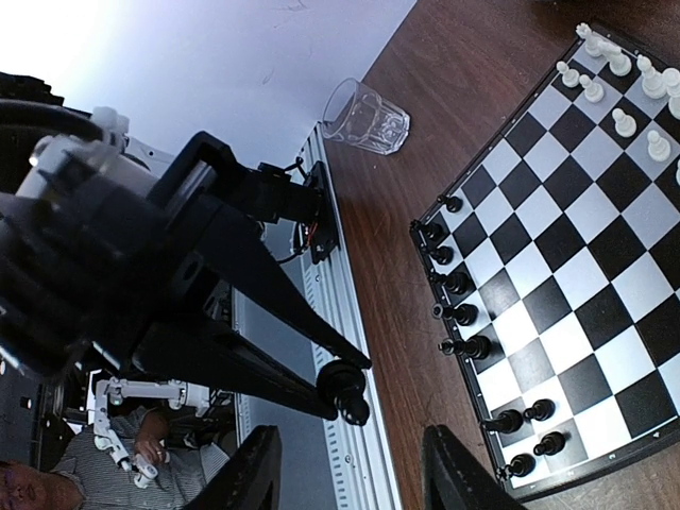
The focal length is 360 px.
the spot at pixel [158, 473] → the spot at pixel [296, 261] length (cm) = 79.0
the spot at pixel [494, 203]-to-spot at pixel [158, 473] depth gap (cm) = 53.2
deeper of the spot at pixel [600, 462] and the spot at pixel [320, 379] = spot at pixel [600, 462]
the spot at pixel [296, 261] or the spot at pixel [271, 260] nearer camera = spot at pixel [271, 260]
distance the spot at pixel [425, 266] to the spot at pixel [271, 260] (cm) = 24.8
the spot at pixel [320, 379] to the spot at pixel [494, 203] dist (cm) = 22.2
depth at the spot at pixel [425, 266] (cm) = 34.5
